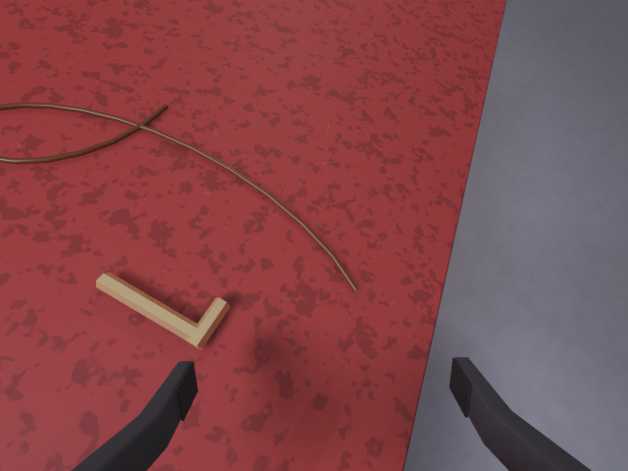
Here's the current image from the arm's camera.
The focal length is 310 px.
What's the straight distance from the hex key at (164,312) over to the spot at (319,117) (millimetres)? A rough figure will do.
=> 189mm.
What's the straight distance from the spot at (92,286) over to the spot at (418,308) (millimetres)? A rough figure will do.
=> 188mm.
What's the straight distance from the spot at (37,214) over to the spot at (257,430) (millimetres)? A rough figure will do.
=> 168mm.
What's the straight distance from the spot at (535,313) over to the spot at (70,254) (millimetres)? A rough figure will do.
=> 1246mm.
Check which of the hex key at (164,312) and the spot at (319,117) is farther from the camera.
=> The spot at (319,117).
